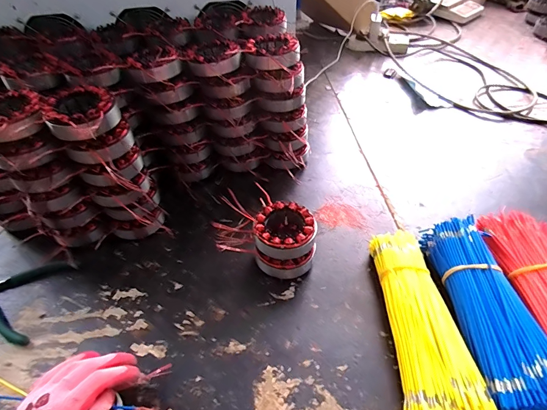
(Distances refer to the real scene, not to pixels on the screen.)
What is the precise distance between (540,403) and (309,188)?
42.3cm

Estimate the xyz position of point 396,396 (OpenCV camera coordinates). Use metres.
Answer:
(0.139, 0.218, 0.403)

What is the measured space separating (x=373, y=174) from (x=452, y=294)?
271mm

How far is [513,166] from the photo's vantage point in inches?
26.95

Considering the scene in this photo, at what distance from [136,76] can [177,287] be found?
34.5 centimetres

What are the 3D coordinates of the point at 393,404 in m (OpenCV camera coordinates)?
(0.134, 0.223, 0.397)

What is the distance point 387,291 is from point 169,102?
427 millimetres

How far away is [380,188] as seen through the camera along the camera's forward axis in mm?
636

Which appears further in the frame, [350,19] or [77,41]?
[350,19]

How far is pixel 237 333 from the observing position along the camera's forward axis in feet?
1.493

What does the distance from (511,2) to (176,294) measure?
150.7cm

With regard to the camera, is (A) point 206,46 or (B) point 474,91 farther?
(B) point 474,91

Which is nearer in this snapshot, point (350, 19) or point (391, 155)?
point (391, 155)

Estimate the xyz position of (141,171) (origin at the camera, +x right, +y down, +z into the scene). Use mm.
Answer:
(-195, -50, 516)

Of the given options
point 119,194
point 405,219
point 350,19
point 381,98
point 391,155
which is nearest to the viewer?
point 119,194

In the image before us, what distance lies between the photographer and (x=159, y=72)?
526 millimetres

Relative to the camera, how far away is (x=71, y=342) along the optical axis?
44.7 cm

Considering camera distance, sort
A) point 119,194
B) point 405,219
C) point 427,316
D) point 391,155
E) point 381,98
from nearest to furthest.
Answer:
point 427,316 → point 119,194 → point 405,219 → point 391,155 → point 381,98

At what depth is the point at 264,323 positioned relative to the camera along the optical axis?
1.528ft

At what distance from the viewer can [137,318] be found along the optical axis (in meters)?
0.475

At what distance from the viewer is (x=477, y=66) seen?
97.5 cm

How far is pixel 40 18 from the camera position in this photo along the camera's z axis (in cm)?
64.6

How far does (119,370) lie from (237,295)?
181 millimetres
